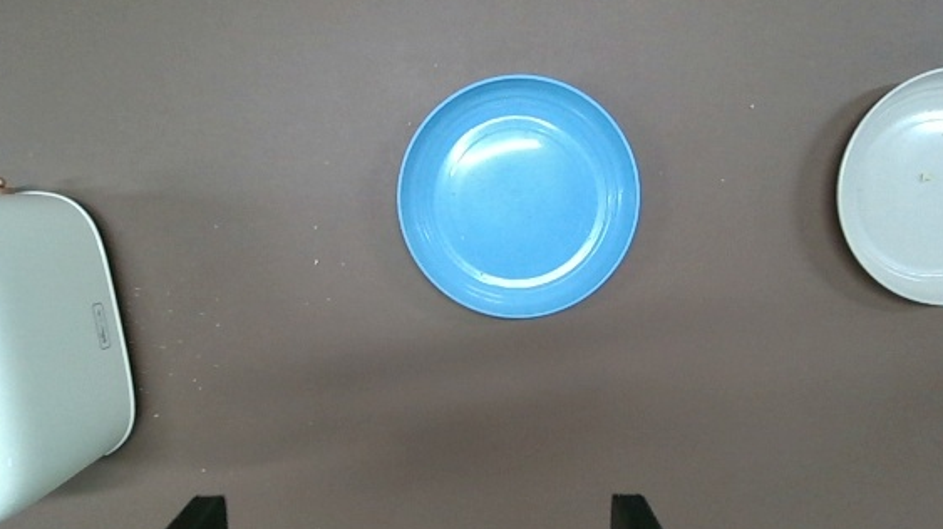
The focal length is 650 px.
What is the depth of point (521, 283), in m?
0.553
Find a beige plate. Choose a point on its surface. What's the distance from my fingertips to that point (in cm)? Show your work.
Where the fingertips would meet: at (421, 508), depth ≈ 16.4 cm
Beige plate: at (928, 186), depth ≈ 54.6 cm
Forward = object depth - fingertip depth = 54.6 - 16.4 = 38.2 cm
Right of the fingertips ≈ 40.6 cm
Down from the fingertips ≈ -12.7 cm
Total distance = √(forward² + right² + down²) = √(38.2² + 40.6² + (-12.7)²) = 57.2 cm
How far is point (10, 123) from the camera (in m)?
0.543
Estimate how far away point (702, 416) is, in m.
0.574
